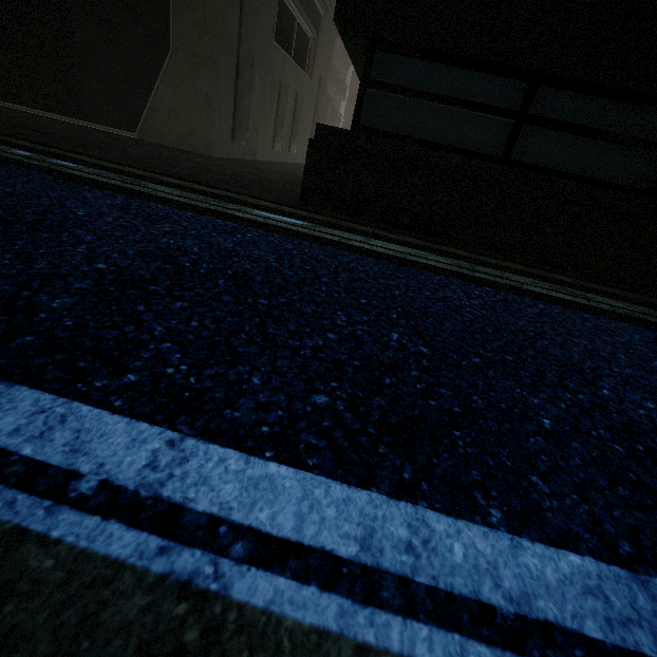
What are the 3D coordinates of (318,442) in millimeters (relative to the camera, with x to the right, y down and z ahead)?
(-29, 333, 990)

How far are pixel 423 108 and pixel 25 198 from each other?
13.9ft

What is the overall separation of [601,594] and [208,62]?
1055cm

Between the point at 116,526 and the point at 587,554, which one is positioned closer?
the point at 116,526

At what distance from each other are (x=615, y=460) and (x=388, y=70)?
185 inches

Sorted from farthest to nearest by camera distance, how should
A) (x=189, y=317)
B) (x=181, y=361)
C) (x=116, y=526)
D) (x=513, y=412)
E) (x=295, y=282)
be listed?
(x=295, y=282) → (x=189, y=317) → (x=513, y=412) → (x=181, y=361) → (x=116, y=526)

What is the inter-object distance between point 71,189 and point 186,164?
3565mm

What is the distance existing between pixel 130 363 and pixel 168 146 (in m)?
9.78

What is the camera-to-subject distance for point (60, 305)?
4.41 ft

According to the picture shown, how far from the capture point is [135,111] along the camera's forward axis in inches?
346

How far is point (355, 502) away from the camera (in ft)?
2.76

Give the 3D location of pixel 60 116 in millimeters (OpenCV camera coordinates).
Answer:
(-7201, -5695, 9143)

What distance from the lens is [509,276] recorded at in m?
3.60

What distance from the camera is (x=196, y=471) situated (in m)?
0.83

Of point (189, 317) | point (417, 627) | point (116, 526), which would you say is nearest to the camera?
point (417, 627)

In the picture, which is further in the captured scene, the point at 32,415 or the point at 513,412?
the point at 513,412

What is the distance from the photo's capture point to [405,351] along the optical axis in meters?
1.60

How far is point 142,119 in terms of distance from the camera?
8.79m

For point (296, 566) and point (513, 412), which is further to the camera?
point (513, 412)

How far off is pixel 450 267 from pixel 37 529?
134 inches

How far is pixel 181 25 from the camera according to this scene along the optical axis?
307 inches

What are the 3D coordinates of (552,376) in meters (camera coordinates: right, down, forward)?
(1.13, 0.24, 1.69)

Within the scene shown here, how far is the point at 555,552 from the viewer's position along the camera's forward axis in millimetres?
829
